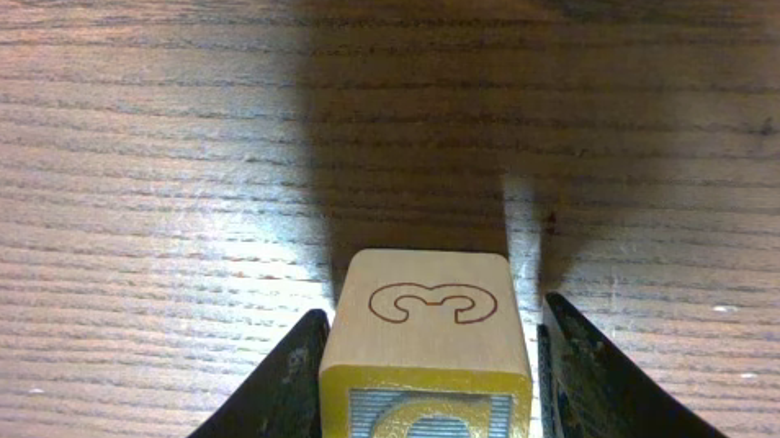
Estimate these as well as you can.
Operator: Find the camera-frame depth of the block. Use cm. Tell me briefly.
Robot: I'd say 7.3 cm.
